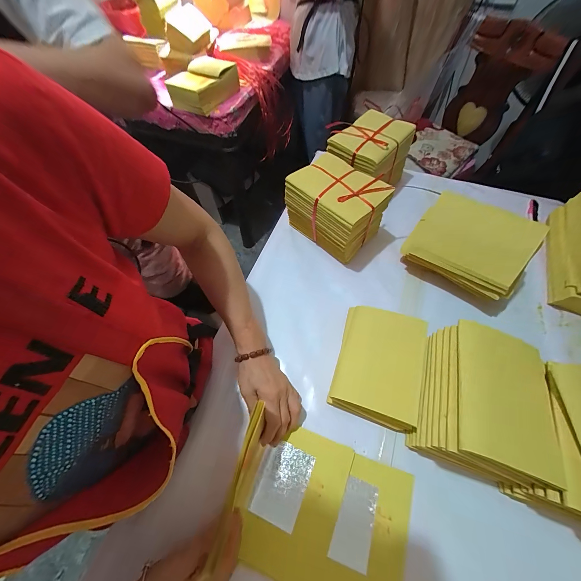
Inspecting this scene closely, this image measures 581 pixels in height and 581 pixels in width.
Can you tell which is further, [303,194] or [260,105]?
[260,105]

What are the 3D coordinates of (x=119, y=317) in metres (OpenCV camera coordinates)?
(-0.132, 0.021, 0.203)

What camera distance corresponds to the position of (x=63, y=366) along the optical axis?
0.577ft

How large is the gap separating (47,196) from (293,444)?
385mm

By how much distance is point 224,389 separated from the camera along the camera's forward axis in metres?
0.457

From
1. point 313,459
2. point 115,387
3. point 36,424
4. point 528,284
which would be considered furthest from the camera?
point 528,284

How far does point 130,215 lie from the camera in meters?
0.234

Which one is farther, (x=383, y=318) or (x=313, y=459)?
(x=383, y=318)

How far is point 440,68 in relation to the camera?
3.876ft

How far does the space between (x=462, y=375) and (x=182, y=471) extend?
1.355 ft

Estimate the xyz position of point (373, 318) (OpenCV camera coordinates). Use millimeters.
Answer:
(137, 45, 434)

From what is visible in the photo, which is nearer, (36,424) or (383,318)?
(36,424)

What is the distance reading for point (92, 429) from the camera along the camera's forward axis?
0.642 feet

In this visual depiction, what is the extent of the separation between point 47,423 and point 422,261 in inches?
20.61

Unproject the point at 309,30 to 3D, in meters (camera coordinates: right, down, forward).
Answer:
(0.068, -0.921, 0.935)

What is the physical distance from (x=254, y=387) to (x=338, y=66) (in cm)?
123.5

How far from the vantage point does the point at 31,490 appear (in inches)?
6.60

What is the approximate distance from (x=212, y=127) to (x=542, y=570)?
1374 millimetres

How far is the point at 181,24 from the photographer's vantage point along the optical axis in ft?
4.252

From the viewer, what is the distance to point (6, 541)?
0.157 m

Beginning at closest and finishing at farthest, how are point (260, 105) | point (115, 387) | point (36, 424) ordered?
point (36, 424) < point (115, 387) < point (260, 105)

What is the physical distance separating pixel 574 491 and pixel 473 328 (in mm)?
182

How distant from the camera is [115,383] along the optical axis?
8.06 inches
